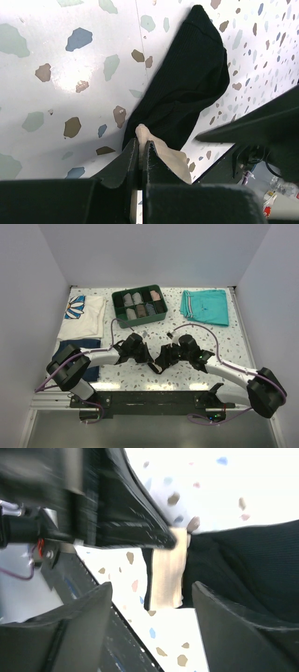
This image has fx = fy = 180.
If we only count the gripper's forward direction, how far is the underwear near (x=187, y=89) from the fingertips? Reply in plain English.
Around 61 mm forward.
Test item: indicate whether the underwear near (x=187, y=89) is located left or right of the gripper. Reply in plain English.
Right, I think.
